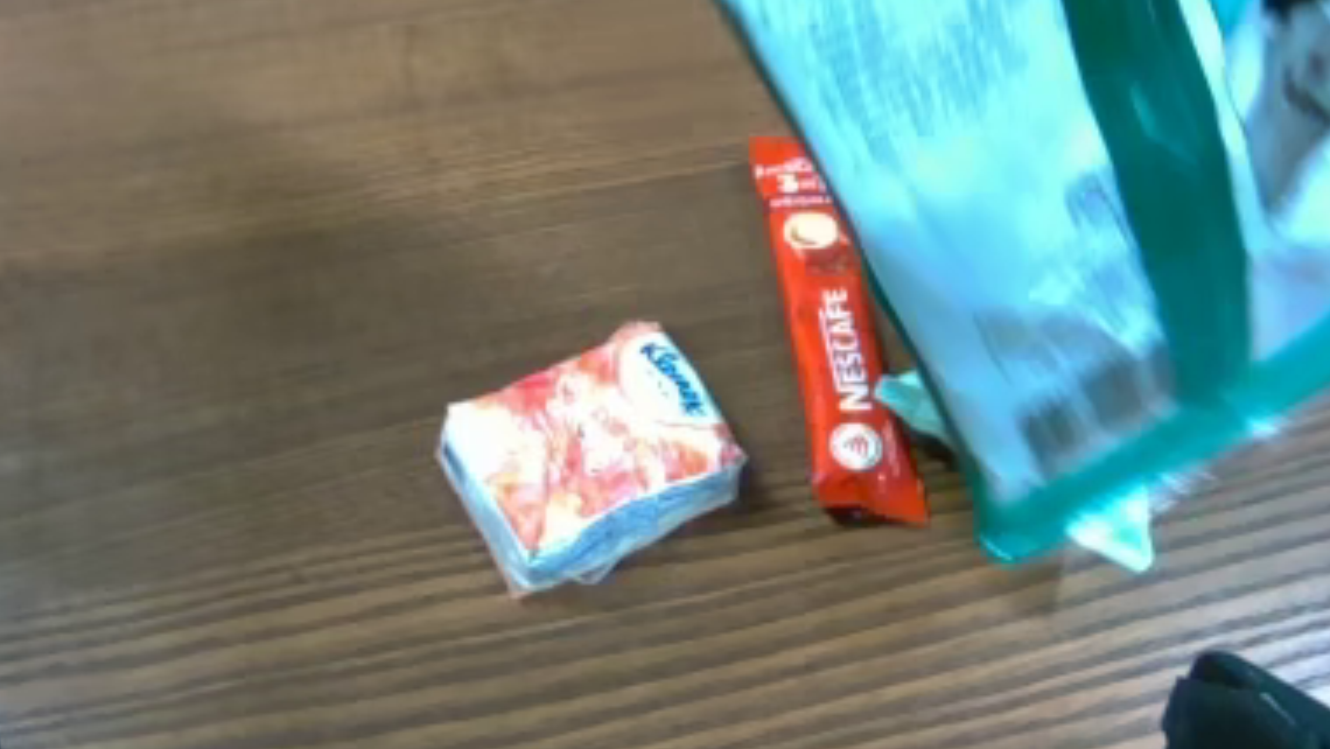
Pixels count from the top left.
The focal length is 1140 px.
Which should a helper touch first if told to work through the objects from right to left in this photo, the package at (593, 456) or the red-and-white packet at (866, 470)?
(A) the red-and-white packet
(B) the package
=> A
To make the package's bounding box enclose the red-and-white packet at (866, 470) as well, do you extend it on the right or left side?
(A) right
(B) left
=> A
